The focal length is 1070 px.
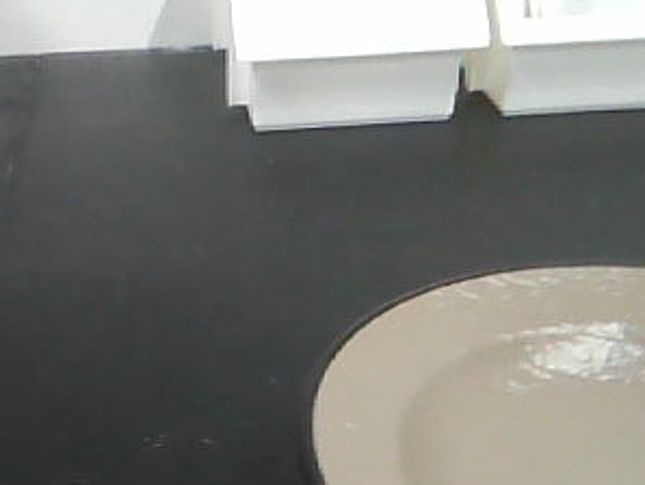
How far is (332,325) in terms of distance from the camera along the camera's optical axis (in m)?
0.47

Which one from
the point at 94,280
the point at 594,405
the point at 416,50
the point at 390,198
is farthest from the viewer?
the point at 416,50

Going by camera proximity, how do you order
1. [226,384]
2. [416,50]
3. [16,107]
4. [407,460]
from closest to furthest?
[407,460] → [226,384] → [416,50] → [16,107]

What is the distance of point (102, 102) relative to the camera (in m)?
0.75

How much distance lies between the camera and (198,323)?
47.6 cm

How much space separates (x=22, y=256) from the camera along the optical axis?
1.755ft

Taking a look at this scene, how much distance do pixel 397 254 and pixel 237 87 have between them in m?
0.23

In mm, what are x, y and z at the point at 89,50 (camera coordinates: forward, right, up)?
(861, -188, 156)

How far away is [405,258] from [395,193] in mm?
78

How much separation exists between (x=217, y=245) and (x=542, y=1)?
1.349 ft

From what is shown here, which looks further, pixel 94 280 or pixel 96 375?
pixel 94 280

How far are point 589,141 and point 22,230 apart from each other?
0.34 metres

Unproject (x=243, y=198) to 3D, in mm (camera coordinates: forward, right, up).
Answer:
(602, -45, 25)

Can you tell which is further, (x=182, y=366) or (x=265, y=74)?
(x=265, y=74)

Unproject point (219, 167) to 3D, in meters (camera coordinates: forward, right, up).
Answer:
(0.643, -0.062, 0.045)

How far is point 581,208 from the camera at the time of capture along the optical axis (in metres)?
0.59

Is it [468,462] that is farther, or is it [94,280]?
[94,280]

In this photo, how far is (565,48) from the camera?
0.69m

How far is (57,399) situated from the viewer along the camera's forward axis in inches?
16.53

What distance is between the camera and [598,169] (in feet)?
2.10

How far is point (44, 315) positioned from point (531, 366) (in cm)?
22.3

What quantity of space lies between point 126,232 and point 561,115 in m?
0.31

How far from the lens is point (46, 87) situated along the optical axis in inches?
30.60
